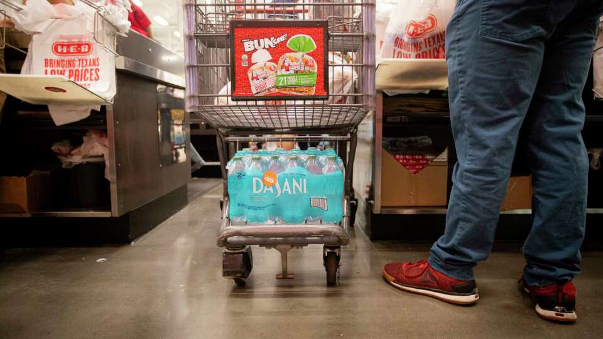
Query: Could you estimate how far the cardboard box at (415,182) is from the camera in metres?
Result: 1.89m
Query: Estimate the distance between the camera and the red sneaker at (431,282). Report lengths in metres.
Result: 1.33m
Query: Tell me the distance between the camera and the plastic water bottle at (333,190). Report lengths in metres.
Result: 1.44m
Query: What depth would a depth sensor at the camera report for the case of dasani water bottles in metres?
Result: 1.42m
